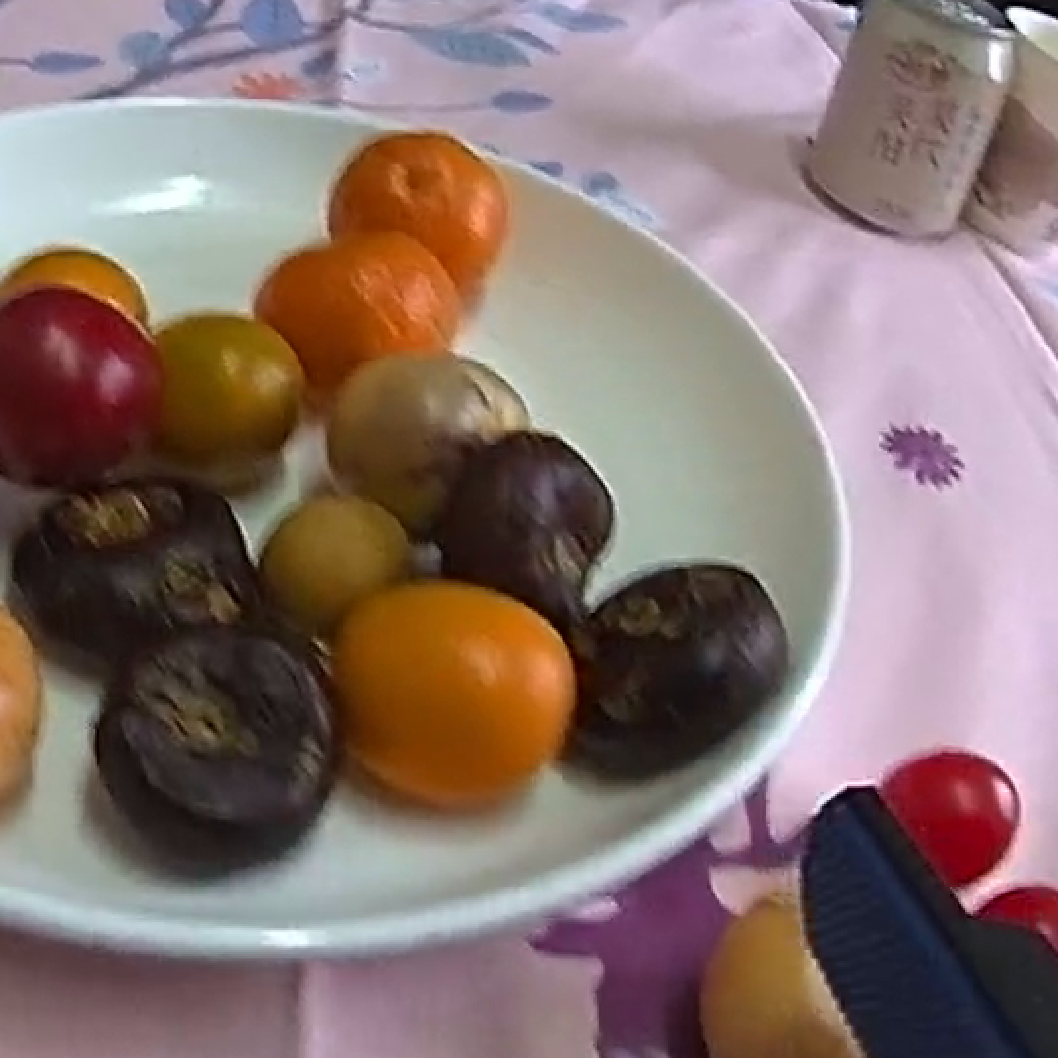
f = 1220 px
camera to the orange at pixel (446, 674) distance pls
In cm, please. Round it.

19 cm

the orange at pixel (446, 674) broader than 2 cm

yep

